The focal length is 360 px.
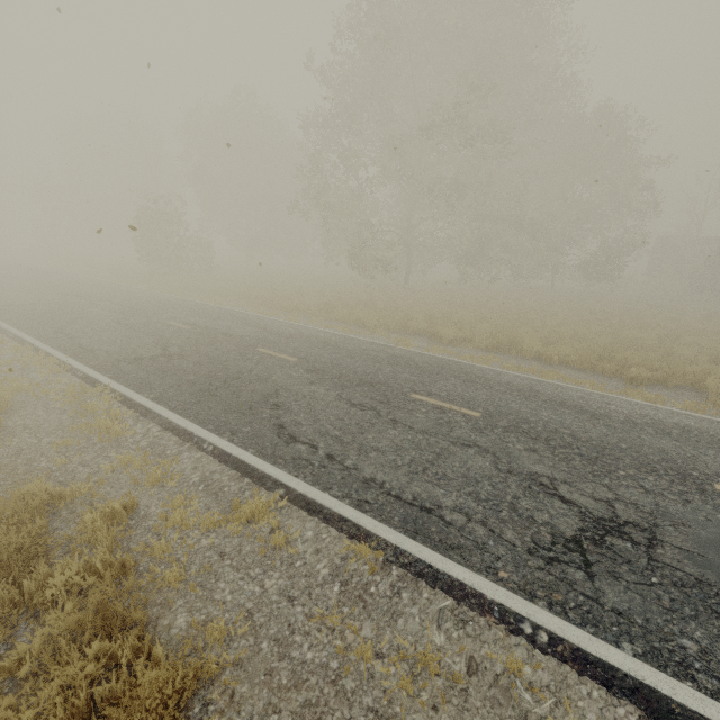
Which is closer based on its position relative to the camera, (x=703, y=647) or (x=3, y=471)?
(x=703, y=647)

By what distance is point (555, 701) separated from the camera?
2906 millimetres

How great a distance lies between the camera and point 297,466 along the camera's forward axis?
214 inches

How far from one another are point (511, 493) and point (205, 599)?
3.94m

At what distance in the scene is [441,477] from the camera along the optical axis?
5.27 m

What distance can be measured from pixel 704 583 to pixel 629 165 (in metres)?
30.0

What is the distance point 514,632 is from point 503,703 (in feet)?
1.97

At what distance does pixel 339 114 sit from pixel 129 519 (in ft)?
74.5

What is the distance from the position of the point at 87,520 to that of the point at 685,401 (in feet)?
41.3

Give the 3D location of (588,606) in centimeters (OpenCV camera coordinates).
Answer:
(224, 242, 352)

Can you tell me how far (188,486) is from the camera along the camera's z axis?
5121 mm

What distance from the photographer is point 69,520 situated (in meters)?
4.44

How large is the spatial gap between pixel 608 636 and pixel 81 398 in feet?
30.1

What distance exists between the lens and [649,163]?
24.0 m

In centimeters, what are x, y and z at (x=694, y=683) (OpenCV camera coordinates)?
(274, 265, 295)

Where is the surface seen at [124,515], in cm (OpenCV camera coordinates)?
(-287, 190, 439)

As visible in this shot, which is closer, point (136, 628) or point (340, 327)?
point (136, 628)

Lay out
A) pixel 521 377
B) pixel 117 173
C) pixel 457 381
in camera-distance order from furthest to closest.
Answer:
pixel 117 173 > pixel 521 377 > pixel 457 381

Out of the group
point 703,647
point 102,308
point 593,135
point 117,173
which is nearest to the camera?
point 703,647

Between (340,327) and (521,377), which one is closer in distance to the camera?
(521,377)

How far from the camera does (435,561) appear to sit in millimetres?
3959

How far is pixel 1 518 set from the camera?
370 cm

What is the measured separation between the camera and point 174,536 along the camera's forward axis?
421 centimetres
